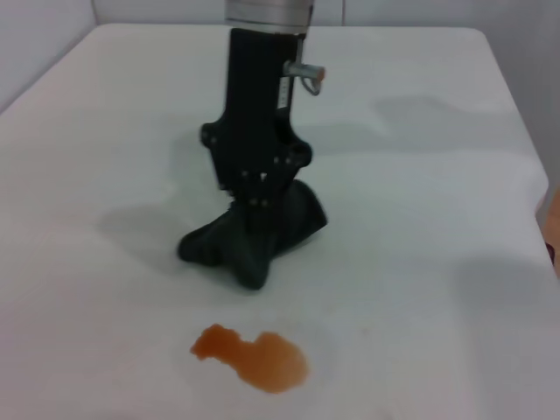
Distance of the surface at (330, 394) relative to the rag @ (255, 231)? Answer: Around 12.8 cm.
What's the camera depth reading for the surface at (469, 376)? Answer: Around 34.4 cm.
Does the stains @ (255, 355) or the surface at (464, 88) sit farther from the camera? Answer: The surface at (464, 88).
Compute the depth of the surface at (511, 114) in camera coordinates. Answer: Around 60.9 cm.
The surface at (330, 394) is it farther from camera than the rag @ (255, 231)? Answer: Nope.
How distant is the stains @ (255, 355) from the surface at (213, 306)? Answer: Around 5.4 cm.
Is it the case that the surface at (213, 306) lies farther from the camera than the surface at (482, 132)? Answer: Nope.
